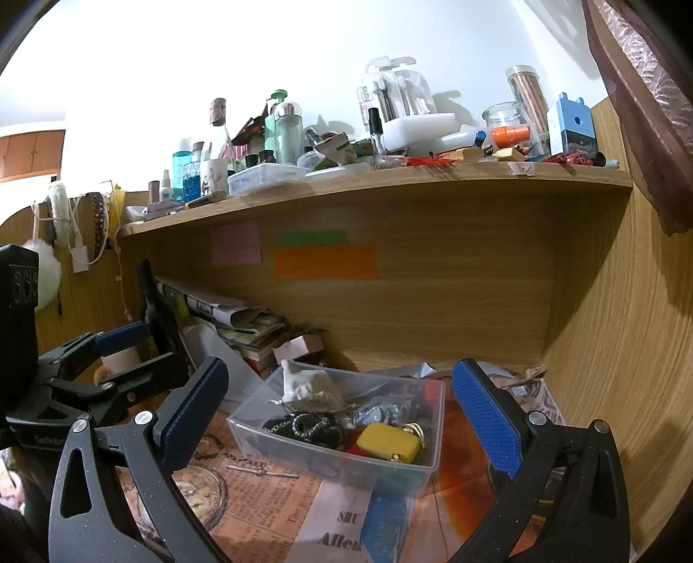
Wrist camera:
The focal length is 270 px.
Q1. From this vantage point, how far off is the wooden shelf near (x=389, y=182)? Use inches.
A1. around 8.2 in

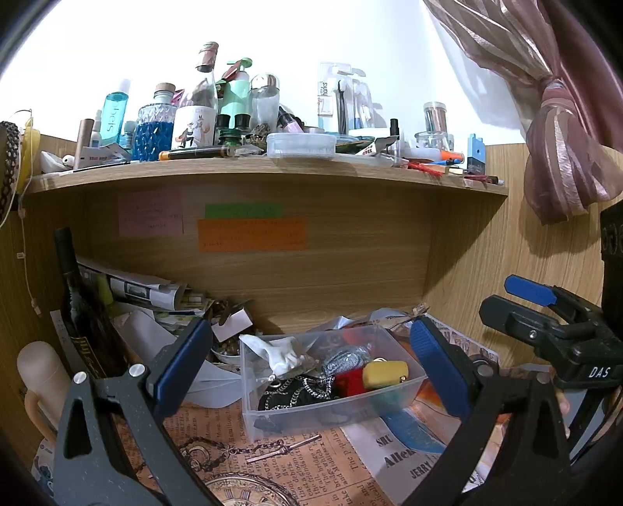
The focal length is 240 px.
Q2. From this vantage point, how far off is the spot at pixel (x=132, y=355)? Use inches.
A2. around 9.6 in

